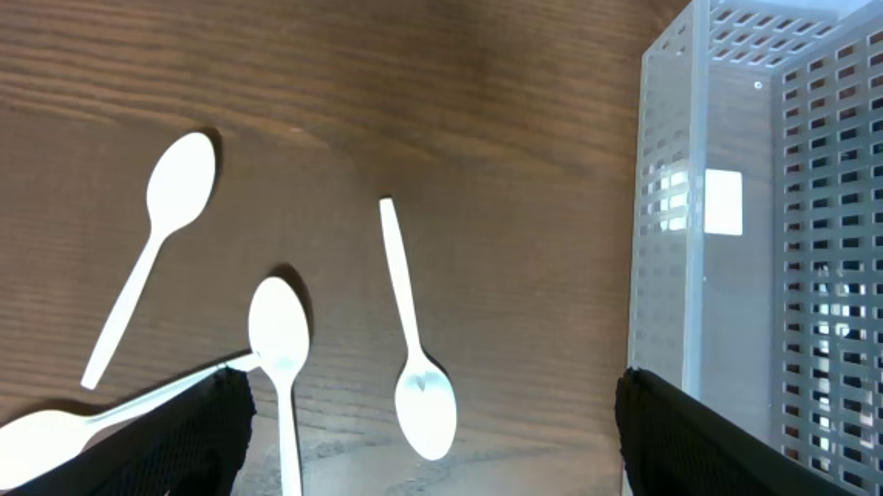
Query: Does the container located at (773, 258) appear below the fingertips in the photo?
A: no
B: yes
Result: A: no
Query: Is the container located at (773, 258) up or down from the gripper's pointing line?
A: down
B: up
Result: A: down
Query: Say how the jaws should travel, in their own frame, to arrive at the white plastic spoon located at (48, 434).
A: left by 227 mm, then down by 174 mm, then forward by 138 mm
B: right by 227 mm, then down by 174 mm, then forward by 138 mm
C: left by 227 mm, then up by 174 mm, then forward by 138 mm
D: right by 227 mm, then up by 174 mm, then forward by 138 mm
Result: A: left by 227 mm, then down by 174 mm, then forward by 138 mm
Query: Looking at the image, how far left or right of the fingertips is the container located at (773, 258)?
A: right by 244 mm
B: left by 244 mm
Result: A: right by 244 mm
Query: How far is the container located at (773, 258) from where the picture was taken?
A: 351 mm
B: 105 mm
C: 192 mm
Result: A: 351 mm
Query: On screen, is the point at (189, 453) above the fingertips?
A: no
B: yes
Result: A: no
